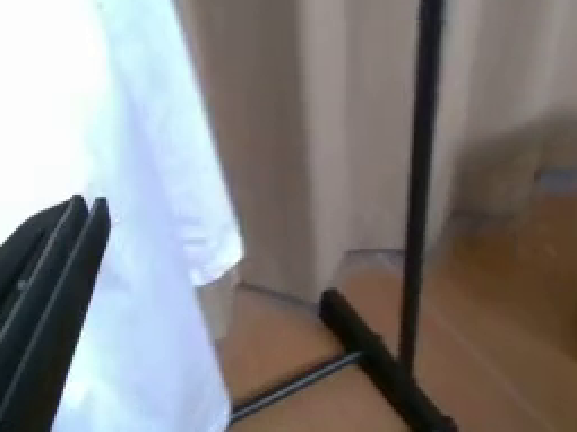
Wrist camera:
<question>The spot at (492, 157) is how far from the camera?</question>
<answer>46.7 in</answer>
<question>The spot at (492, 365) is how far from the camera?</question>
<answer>41.5 in</answer>
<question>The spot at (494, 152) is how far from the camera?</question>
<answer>46.4 in</answer>
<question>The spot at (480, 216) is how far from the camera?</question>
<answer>50.0 in</answer>
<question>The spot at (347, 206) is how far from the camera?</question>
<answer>44.6 in</answer>
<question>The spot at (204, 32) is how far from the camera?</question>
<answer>33.5 in</answer>
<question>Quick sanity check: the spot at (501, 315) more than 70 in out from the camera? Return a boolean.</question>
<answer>false</answer>
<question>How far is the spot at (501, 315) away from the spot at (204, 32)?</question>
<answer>24.4 in</answer>
